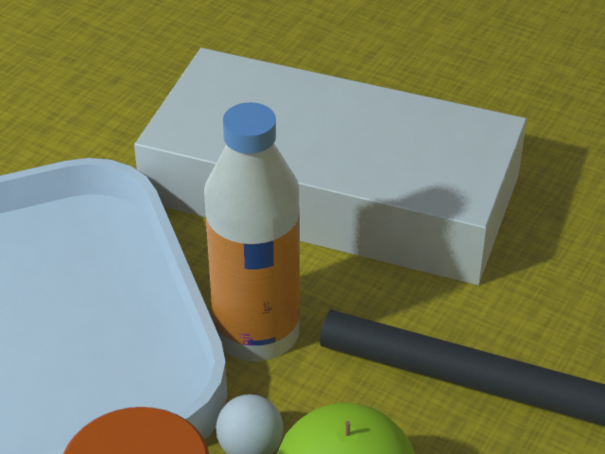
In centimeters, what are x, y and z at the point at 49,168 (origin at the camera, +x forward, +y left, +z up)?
(95.7, 17.8, 4.1)

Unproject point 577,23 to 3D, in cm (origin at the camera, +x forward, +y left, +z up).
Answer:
(113.7, -23.0, 17.0)

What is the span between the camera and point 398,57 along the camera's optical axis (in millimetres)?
1103

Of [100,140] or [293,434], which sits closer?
[293,434]

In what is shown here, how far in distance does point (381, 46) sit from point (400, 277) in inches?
10.34

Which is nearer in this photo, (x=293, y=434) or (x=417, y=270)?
(x=293, y=434)

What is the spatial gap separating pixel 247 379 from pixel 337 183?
0.486 feet

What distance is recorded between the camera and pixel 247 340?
85.7cm

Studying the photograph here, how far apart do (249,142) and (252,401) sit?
15.4 cm

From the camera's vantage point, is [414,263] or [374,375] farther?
[414,263]

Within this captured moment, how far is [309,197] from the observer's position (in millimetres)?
917

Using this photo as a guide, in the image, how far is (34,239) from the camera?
3.104 feet

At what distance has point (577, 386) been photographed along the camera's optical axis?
0.823m

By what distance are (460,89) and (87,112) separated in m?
0.293

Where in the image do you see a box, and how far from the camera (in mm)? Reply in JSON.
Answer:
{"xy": [349, 160], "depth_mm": 928}

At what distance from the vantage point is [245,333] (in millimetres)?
852

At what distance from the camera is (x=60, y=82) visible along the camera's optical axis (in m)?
1.079

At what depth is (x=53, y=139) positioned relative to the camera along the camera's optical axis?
1029 millimetres
